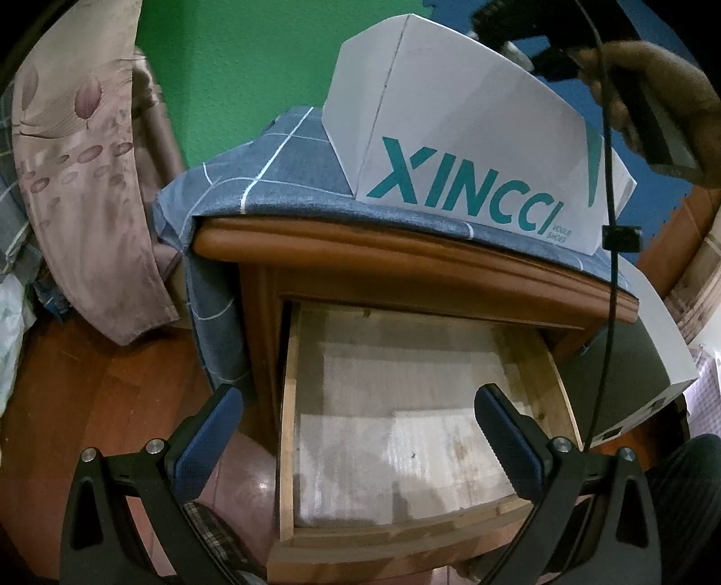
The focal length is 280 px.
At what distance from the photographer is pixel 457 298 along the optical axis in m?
0.197

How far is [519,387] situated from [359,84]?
1.410 feet

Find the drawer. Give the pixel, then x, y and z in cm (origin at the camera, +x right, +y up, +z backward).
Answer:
[406,432], at (5.5, -14.5, -29.2)

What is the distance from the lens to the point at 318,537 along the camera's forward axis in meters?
0.154

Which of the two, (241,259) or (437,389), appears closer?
(241,259)

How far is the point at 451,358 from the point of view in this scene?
0.375 meters

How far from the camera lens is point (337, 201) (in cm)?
13.8

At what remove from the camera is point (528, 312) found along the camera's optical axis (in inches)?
8.48

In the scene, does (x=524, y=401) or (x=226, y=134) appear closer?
(x=524, y=401)

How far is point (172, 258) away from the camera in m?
0.417

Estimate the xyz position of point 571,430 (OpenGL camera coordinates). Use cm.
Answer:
(27.8, -16.3, -25.6)

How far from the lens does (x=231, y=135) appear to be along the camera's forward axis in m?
0.446

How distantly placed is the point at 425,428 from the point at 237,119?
24.57 inches

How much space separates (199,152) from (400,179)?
1.771ft

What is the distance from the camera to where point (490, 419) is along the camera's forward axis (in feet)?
0.301

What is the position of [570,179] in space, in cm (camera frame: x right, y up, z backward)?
(16.3, 9.7, -15.0)

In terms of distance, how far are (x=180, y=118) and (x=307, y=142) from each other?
46.1cm

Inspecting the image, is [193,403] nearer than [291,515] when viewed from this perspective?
No
